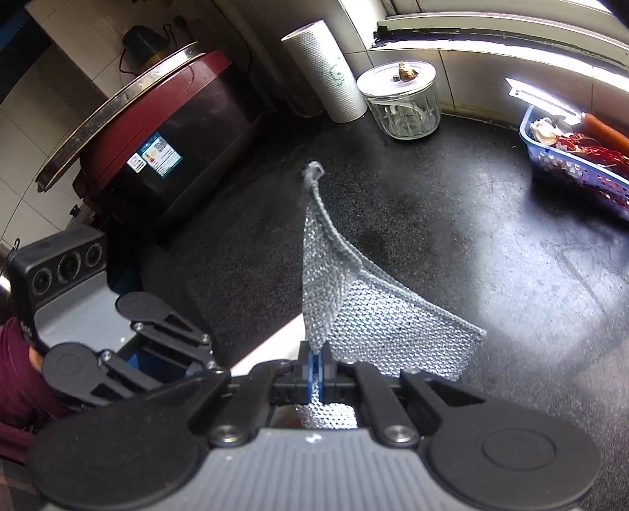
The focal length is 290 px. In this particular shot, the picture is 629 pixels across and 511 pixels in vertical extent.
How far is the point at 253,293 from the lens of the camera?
1.087ft

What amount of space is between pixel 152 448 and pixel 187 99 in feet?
1.552

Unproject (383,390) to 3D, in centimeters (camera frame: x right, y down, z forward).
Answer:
(2.0, 3.3, 7.8)

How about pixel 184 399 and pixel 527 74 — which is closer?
pixel 184 399

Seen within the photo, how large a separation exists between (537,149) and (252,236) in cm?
35.3

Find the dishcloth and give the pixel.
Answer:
(370, 315)

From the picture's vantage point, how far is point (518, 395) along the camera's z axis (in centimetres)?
15.8

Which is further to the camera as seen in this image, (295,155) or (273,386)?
(295,155)

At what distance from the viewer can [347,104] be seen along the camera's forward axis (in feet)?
1.329

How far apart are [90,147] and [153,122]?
10.6cm

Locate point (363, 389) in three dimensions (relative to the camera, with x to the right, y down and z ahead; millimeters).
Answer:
(14, 33, 79)

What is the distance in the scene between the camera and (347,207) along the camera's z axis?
331 mm

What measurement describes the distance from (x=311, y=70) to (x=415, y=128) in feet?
0.610

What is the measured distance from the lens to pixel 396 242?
0.275 metres

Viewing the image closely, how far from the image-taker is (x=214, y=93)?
1.272 ft

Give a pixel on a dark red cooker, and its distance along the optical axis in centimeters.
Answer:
(157, 129), 35.4 centimeters

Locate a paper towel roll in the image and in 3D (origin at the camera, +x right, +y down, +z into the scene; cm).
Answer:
(326,70), at (1.7, -30.5, 35.6)

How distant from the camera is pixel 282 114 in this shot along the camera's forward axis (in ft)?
1.872

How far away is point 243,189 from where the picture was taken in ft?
1.530
